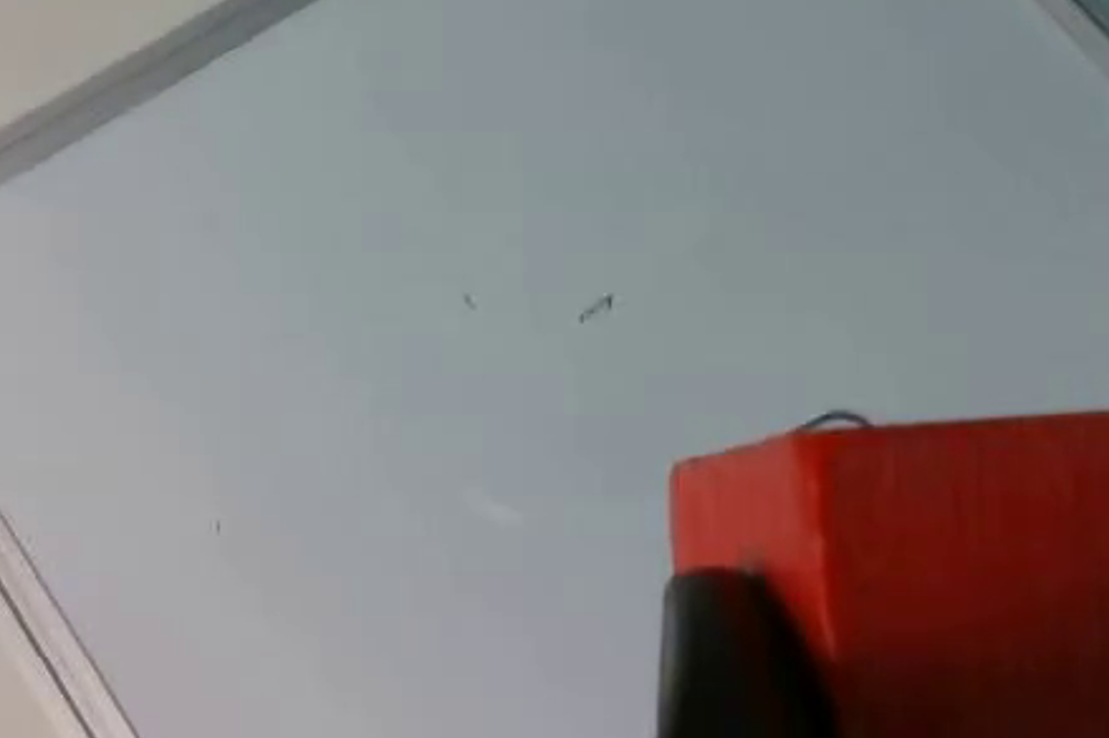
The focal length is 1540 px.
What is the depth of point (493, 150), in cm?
50.0
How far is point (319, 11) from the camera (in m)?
0.521
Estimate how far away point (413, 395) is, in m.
0.468
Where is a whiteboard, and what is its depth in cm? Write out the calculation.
Pixel: (683, 135)
Edge pixels: (39, 638), (1078, 13)
Span in pixels = √((1078 − 39)² + (638 − 13)²) = 1212 px
Real span ≈ 38.2 cm
Depth = focal length × real span ÷ span in pixels = 1540 × 38.2 ÷ 1212 = 48.5 cm
